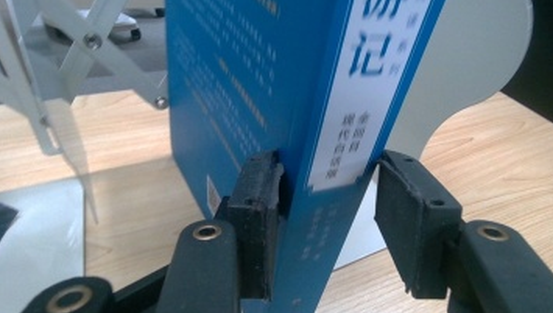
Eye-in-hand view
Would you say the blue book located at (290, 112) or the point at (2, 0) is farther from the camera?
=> the point at (2, 0)
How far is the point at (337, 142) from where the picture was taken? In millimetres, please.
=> about 85 mm
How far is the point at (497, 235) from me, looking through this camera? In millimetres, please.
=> about 67 mm
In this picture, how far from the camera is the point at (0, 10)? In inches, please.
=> about 7.0 in
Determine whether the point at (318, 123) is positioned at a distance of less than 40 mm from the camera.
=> no
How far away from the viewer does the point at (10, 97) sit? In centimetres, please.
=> about 20.6 cm
